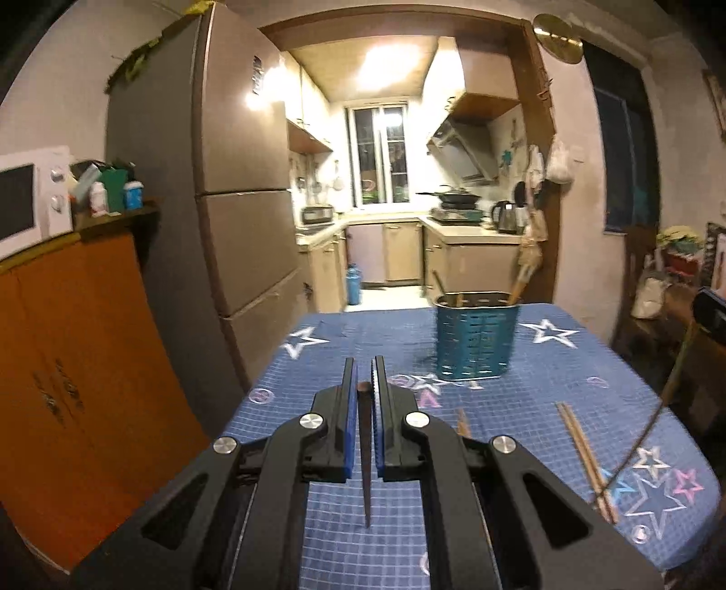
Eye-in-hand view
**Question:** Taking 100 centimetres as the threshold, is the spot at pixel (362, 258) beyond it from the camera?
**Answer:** yes

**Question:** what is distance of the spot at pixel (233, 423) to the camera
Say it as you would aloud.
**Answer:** thirty-nine centimetres

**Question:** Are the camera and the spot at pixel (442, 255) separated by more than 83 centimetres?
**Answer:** yes

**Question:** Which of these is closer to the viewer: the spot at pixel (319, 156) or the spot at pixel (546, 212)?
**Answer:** the spot at pixel (546, 212)

